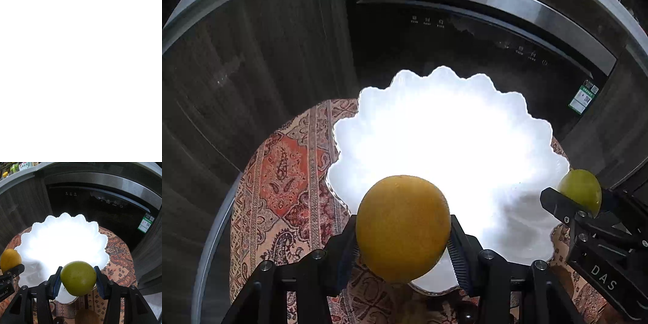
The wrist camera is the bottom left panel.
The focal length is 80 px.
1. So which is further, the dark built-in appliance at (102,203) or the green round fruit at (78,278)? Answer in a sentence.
That would be the dark built-in appliance.
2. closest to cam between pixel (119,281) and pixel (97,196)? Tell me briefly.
Pixel (119,281), by the look of it.
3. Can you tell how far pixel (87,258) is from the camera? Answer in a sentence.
It's 8.6 inches away.
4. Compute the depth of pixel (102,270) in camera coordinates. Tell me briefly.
About 8.3 inches.
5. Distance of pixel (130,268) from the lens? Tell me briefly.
Roughly 8.1 inches.
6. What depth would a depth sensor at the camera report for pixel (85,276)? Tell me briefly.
About 3.0 inches.
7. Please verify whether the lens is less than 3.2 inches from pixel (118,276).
no
